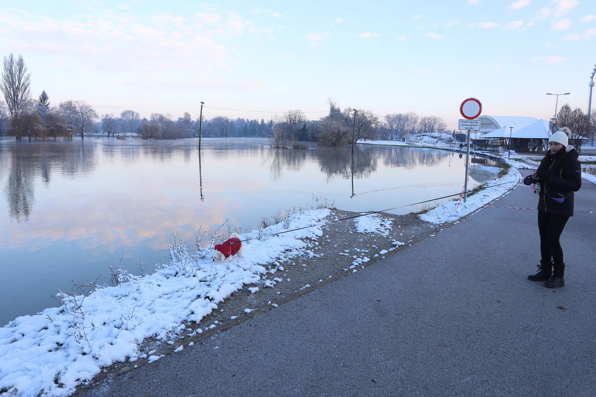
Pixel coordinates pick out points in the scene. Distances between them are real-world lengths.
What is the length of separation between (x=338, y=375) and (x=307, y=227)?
534cm

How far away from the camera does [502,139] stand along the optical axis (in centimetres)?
6506

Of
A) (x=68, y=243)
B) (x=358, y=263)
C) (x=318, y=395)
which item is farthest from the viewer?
(x=68, y=243)

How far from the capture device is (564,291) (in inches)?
189

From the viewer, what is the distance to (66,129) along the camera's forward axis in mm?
72312

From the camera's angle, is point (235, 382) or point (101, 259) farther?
point (101, 259)

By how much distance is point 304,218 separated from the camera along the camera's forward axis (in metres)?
9.51

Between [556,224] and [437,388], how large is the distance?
316 centimetres

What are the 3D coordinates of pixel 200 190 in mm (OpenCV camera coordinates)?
(-4415, -353, 16469)

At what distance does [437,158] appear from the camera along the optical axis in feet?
144

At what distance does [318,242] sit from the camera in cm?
736

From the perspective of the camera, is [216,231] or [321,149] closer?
[216,231]

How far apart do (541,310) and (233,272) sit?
4.00 meters

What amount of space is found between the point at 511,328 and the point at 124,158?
3506 centimetres

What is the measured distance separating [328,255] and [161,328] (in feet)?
11.3

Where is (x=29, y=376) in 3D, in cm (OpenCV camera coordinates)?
(-220, 146, 297)

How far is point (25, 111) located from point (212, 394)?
82.1 m

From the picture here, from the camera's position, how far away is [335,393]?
113 inches

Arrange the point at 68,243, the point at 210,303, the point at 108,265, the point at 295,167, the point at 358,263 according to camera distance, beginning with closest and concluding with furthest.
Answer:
the point at 210,303 < the point at 358,263 < the point at 108,265 < the point at 68,243 < the point at 295,167

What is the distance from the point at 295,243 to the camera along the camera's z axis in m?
6.98

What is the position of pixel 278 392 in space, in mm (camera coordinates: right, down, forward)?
(-158, 1550, 2895)

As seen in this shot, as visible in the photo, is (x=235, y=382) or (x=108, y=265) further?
(x=108, y=265)

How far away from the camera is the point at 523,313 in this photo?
4.21m
